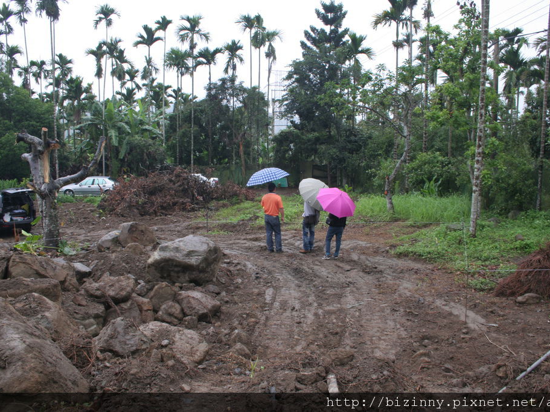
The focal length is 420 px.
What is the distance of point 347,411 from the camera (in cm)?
375

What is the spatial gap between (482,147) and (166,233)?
983 cm

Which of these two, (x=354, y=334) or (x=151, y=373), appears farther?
(x=354, y=334)

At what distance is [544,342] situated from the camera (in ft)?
15.8

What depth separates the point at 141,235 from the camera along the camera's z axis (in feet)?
33.3

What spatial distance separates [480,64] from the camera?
1145 centimetres

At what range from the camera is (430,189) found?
17.0 m

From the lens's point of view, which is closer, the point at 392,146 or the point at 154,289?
the point at 154,289

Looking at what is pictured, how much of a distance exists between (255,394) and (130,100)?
4774 centimetres

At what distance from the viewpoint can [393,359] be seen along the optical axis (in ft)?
15.5

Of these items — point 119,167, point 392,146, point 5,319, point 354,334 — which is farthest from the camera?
point 119,167

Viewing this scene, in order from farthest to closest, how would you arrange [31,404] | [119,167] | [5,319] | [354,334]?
[119,167]
[354,334]
[5,319]
[31,404]

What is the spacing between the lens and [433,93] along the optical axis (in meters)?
12.2

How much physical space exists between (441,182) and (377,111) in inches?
192

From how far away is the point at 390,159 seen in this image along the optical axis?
57.1ft

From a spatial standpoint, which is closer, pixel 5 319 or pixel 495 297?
pixel 5 319

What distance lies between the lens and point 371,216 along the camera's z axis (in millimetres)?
15167

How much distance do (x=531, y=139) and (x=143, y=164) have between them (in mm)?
24112

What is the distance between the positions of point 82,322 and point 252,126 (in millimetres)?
27783

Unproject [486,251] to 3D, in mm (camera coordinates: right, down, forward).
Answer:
(4640, 994, 9191)

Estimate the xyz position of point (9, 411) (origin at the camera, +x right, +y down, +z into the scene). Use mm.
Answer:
(-2050, 1589, 3334)

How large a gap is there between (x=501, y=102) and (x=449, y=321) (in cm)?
903

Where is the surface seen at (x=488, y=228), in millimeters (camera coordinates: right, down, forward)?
(5780, 622, 11350)
